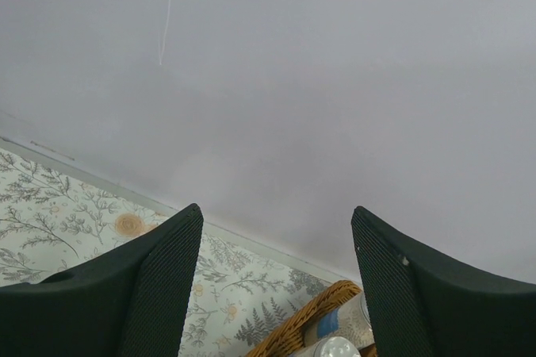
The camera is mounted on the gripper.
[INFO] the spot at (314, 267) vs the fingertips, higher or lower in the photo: lower
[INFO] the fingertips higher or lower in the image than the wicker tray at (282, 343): higher
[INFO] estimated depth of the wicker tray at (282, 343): 18 in
